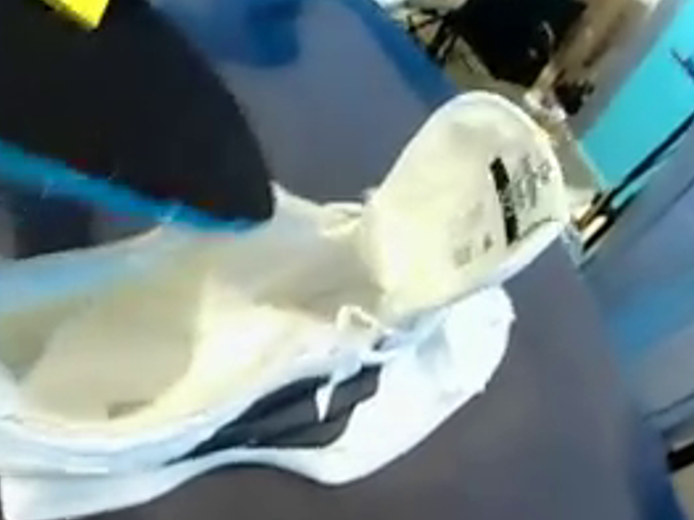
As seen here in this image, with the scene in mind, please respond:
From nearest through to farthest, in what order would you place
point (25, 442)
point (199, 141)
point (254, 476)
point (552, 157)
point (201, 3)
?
point (199, 141) → point (25, 442) → point (552, 157) → point (254, 476) → point (201, 3)

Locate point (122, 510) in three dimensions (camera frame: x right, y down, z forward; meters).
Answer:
(-0.096, 0.110, 0.213)

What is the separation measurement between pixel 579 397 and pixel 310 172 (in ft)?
0.82

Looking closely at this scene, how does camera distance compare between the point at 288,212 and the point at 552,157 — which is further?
the point at 288,212

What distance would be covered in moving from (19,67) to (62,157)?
0.02m

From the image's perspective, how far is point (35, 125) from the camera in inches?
2.60

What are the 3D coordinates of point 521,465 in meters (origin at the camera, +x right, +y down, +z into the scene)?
(0.114, 0.119, 0.319)

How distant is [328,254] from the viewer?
229 millimetres

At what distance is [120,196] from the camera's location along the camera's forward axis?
0.08m

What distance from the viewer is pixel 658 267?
695 millimetres

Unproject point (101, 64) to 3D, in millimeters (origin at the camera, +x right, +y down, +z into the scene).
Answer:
(-43, -39, 94)

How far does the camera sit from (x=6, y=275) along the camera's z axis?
0.521 feet

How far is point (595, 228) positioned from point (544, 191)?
1.24m

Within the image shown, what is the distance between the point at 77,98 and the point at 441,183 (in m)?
0.15

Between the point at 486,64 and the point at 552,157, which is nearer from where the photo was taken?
the point at 552,157

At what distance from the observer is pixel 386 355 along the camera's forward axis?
8.52 inches

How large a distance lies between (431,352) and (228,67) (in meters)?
0.30

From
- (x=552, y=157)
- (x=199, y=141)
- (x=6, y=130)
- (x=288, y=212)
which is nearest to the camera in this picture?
(x=6, y=130)

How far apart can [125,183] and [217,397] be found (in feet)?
0.35

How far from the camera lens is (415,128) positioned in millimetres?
478

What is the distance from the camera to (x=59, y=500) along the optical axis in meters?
0.19

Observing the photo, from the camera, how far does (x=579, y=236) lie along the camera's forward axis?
1218 millimetres

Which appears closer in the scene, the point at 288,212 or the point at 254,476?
the point at 288,212
